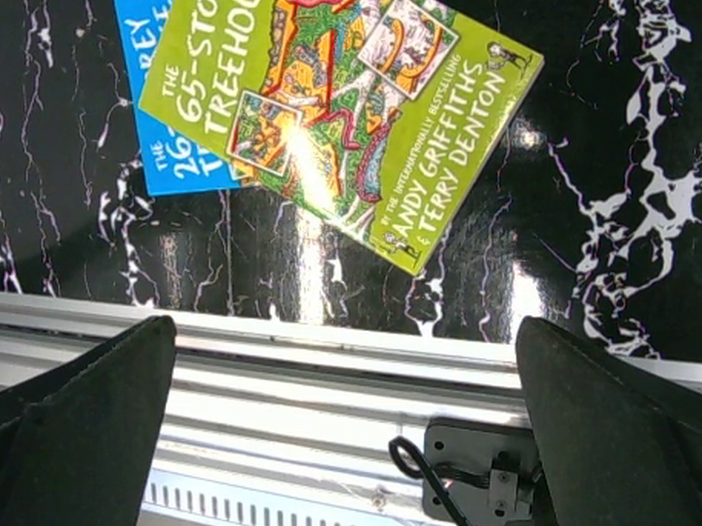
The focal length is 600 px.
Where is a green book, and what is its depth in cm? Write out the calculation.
Pixel: (349, 91)
Edges: (172, 7), (482, 167)
Span in pixels = √((482 − 172)² + (167 − 7)²) = 349 px
Actual span ≈ 19.6 cm
Distance = focal length × actual span / span in pixels = 600 × 19.6 / 349 = 33.7 cm
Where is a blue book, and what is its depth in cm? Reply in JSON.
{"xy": [178, 166], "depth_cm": 38.8}
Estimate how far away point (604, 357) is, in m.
0.111
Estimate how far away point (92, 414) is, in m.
0.103
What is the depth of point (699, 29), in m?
0.305
